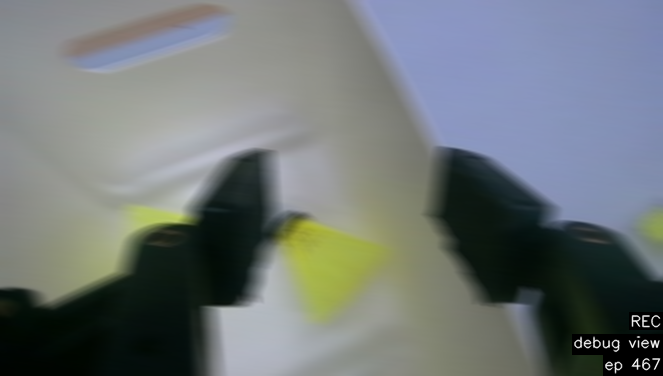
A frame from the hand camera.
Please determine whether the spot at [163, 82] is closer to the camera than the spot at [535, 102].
Yes.
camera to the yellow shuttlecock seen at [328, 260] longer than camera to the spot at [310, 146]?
No.
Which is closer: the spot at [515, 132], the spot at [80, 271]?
The spot at [80, 271].
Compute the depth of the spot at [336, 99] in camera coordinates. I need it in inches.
Roughly 11.4 inches.
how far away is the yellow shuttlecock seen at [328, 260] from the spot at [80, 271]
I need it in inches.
Roughly 6.9 inches.
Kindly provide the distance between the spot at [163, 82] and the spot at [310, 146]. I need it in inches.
Roughly 4.5 inches.
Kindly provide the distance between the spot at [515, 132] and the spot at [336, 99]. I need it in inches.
Roughly 6.2 inches.
